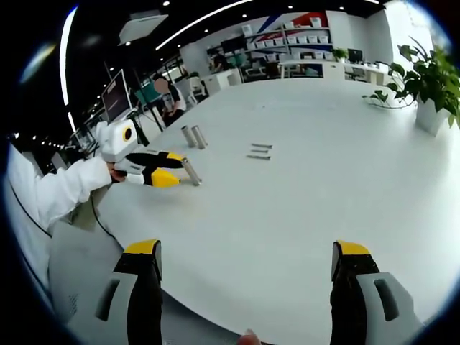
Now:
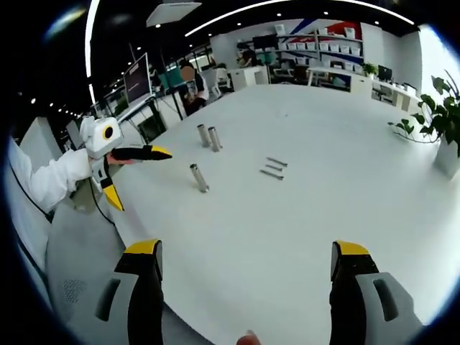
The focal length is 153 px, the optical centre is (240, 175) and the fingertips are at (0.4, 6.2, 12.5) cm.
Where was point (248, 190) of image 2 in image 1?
[239, 175]
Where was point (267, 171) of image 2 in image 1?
[253, 155]
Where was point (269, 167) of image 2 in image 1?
[254, 151]
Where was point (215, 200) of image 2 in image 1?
[208, 191]
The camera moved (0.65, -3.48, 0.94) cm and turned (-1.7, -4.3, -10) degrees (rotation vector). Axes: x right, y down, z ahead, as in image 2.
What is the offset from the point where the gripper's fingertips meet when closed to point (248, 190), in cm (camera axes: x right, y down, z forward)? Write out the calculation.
In image 1: (239, 175)
Lens distortion: small
Corrected for the turn = (239, 175) rotated by (1.7, 4.3, 10) degrees = (251, 171)
Parallax in y = 171 - 190 = -19 px
Pixels from centre = 171 - 175 = -4 px
Depth = (focal length * move down - pixels from centre * move ahead) / parallax = (153 * (-3.48) - (-4) * 0.94) / (-19) = (-532.44 - (-3.76)) / (-19) = -528.68 / (-19) = 27.8 cm
Right of the camera = (x - centre x) * depth / focal length = (248 - 240) * 27.8 / 153 = 1.5 cm
Down from the camera = (y - centre y) * depth / focal length = (190 - 175) * 27.8 / 153 = 2.7 cm
From the fingertips = (right, down, depth) - fingertips = (1.5, 2.7, 27.8) - (0.4, 6.2, 12.5) = (1.1, -3.5, 15.3) cm
Between the fingers? no
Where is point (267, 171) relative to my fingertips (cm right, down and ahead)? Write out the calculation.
In image 1: (253, 155)
Lens distortion: small
Corrected for the turn = (253, 155) rotated by (1.7, 4.3, 10) degrees = (268, 154)
Parallax in y = 154 - 171 = -17 px
Pixels from centre = 154 - 175 = -21 px
Depth = (focal length * move down - pixels from centre * move ahead) / parallax = (153 * (-3.48) - (-21) * 0.94) / (-17) = (-532.44 - (-19.74)) / (-17) = -512.7 / (-17) = 30.2 cm
Right of the camera = (x - centre x) * depth / focal length = (267 - 240) * 30.2 / 153 = 5.3 cm
Down from the camera = (y - centre y) * depth / focal length = (171 - 175) * 30.2 / 153 = -0.8 cm
From the fingertips = (right, down, depth) - fingertips = (5.3, -0.8, 30.2) - (0.4, 6.2, 12.5) = (4.9, -7.0, 17.7) cm
Between the fingers? no
